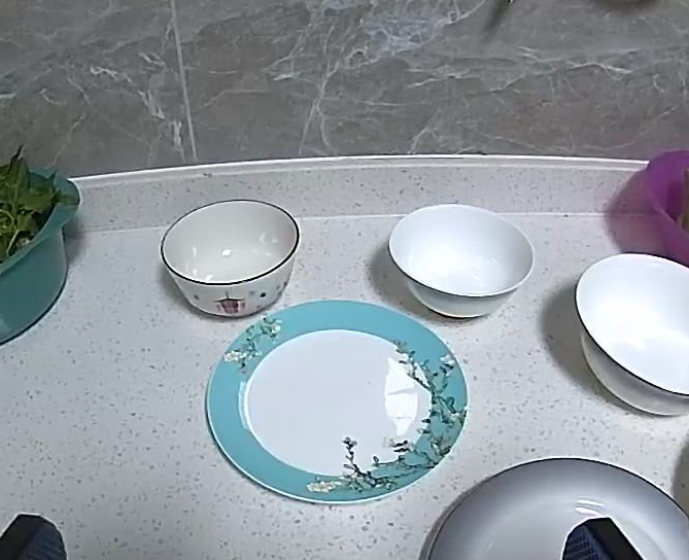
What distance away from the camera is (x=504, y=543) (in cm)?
44.4

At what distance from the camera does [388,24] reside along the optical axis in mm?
580

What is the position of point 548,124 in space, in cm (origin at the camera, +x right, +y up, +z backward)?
(21.7, 17.1, -64.7)

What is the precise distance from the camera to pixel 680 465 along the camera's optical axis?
1.631ft

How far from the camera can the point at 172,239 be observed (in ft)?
2.246

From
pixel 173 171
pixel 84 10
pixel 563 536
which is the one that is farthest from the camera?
pixel 173 171

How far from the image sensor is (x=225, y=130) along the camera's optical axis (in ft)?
2.112

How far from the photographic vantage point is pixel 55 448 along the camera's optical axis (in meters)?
0.514

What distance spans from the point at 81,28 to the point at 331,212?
0.336 metres

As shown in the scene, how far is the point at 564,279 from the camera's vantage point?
695mm

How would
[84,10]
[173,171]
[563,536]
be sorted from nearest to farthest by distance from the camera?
[563,536] → [84,10] → [173,171]

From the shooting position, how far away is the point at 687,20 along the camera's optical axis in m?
0.568

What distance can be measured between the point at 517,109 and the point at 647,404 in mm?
323

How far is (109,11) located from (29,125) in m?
0.160

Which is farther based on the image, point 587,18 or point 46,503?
point 587,18

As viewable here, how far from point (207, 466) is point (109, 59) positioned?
408 millimetres

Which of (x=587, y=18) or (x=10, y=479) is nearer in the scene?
(x=10, y=479)

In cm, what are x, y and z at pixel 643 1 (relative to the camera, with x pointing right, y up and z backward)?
(30.4, 29.4, -55.9)

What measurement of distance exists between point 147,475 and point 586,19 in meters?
0.597

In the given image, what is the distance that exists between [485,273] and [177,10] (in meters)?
0.425

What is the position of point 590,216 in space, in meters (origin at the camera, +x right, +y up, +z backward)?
(0.292, 0.081, -0.717)

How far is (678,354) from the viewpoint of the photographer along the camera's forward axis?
23.42 inches

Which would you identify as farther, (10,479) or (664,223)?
(664,223)
